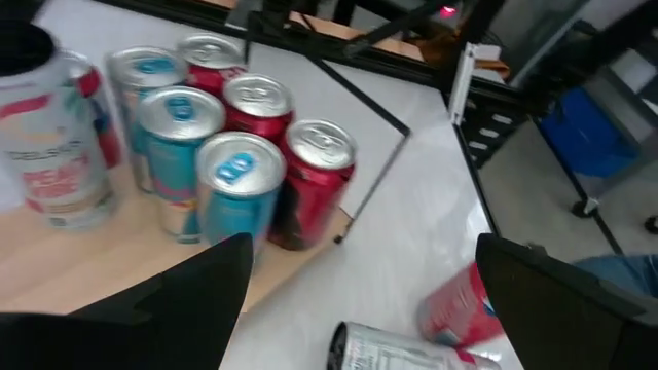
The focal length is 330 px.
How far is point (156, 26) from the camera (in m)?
0.566
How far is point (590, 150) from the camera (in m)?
2.151
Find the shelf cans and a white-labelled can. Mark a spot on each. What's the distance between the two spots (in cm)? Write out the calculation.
Shelf cans: pixel (217, 154), depth ≈ 20.3 cm
White-labelled can: pixel (57, 154), depth ≈ 21.7 cm
Gap across the image ≈ 11.1 cm
Depth gap = 21.7 - 20.3 = 1.4 cm
Total distance = √(gap across the image² + depth gap²) = √(11.1² + 1.4²) = 11.2 cm
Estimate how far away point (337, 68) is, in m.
0.650
